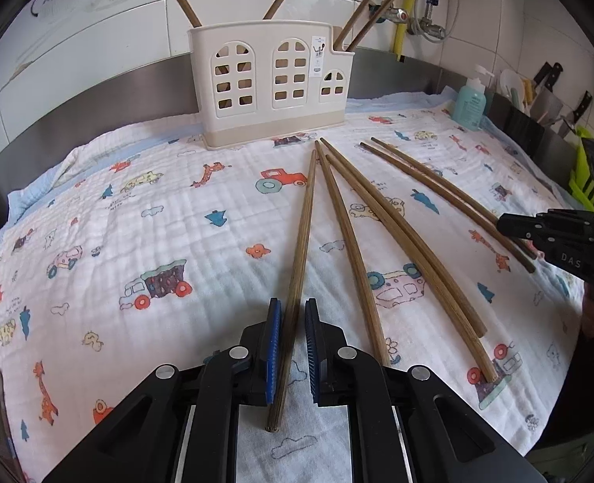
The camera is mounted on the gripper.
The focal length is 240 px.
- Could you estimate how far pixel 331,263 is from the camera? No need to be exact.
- 0.15 m
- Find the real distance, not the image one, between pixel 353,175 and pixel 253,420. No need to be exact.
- 0.20 m
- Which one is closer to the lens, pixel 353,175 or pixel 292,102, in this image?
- pixel 353,175
